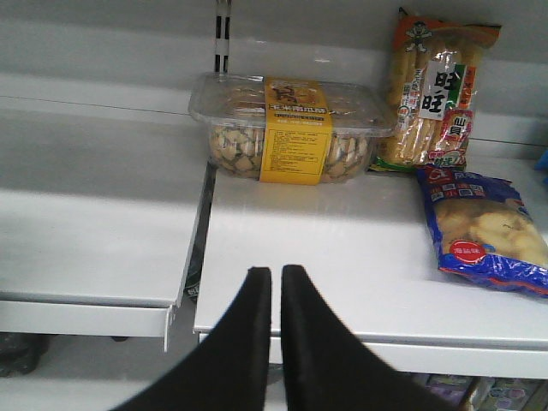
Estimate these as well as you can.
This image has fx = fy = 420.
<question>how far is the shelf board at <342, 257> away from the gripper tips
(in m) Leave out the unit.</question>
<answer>0.310</answer>
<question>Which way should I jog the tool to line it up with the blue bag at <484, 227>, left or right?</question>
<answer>right</answer>
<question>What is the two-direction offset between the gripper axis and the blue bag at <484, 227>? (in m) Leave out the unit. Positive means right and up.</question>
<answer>(0.218, -0.116)</answer>
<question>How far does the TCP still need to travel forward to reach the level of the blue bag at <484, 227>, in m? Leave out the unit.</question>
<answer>0.291</answer>
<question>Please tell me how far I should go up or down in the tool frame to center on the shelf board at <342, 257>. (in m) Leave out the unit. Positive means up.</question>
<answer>-0.138</answer>
